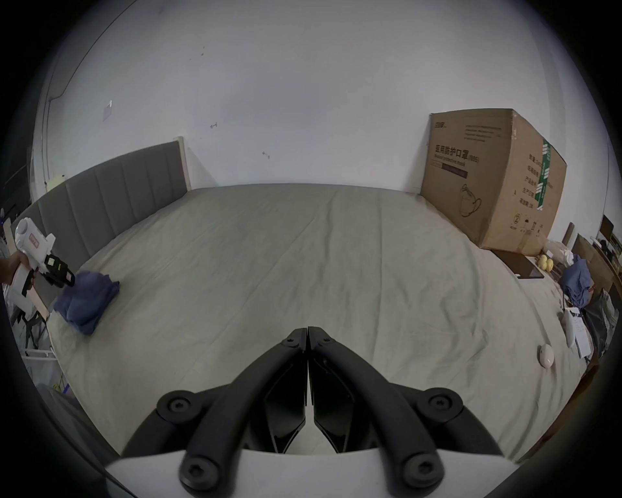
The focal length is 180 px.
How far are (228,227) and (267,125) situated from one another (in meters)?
0.687

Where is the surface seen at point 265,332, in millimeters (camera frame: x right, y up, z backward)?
(-69, -124, -254)

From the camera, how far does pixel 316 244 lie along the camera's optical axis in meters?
0.451

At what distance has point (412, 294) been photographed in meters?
0.313

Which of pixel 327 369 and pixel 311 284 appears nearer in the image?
pixel 327 369

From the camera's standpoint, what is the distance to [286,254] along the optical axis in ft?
1.380

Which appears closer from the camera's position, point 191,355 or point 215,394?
point 215,394

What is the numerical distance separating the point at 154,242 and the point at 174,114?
1.009 meters

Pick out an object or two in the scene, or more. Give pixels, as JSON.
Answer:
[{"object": "big cardboard box", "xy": [488, 182]}, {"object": "shirt", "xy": [87, 300]}]

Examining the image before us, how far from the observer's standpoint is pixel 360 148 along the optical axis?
34.62 inches

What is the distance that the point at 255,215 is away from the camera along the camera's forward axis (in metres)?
0.610

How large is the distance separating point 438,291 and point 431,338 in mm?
120

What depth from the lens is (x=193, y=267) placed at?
0.372 metres

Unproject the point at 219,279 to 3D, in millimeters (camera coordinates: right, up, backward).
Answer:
(-187, -61, -345)

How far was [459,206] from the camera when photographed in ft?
1.929

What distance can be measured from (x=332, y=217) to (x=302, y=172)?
0.529 metres

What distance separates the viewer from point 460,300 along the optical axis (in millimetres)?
288
